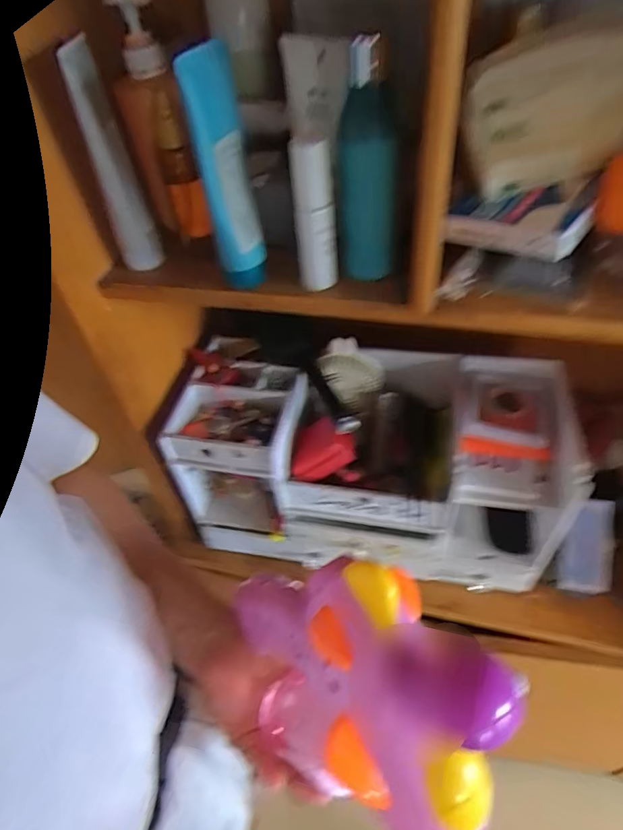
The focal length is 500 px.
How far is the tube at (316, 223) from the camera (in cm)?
39.7
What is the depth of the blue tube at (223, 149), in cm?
38.8
